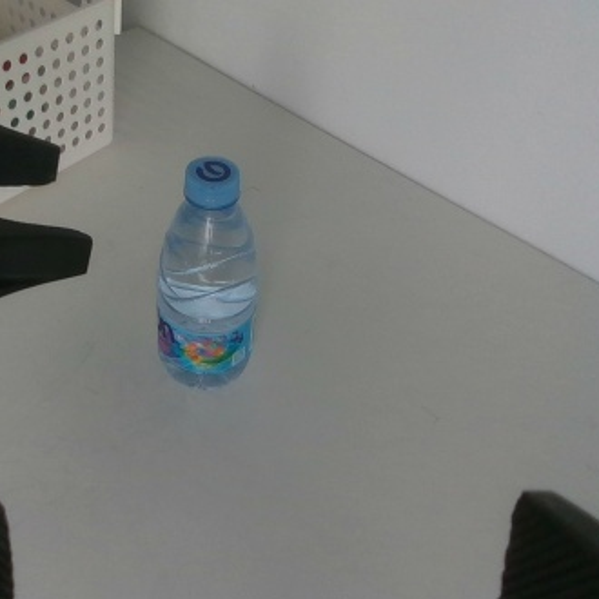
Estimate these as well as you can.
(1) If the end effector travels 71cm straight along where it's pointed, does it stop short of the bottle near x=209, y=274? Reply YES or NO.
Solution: NO
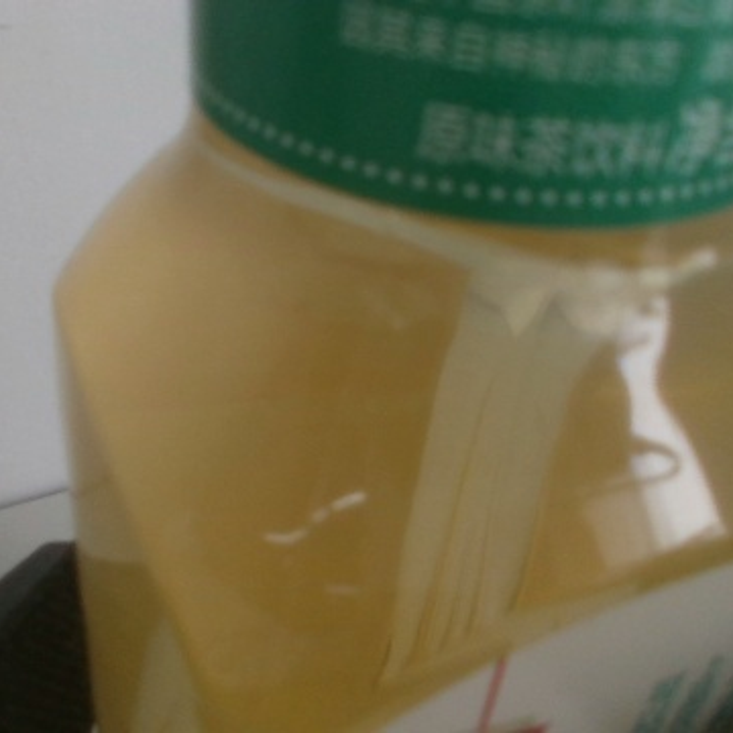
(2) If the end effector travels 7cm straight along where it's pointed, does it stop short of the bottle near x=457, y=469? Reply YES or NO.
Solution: YES
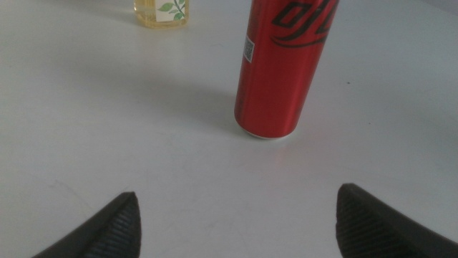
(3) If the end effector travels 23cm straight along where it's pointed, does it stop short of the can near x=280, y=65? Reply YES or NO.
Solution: NO
